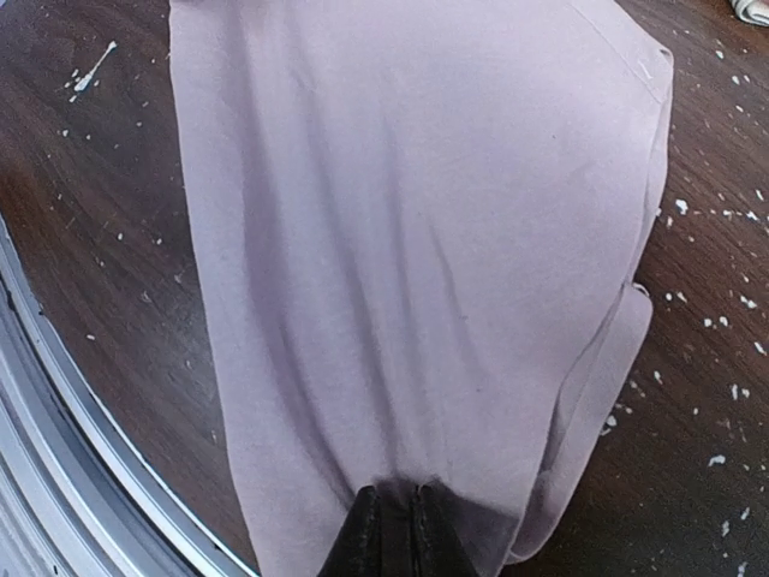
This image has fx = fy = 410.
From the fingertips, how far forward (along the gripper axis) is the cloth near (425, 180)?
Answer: The forward offset of the cloth near (425, 180) from the gripper's fingertips along the approach axis is 5.0 cm.
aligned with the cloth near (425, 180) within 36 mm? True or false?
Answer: False
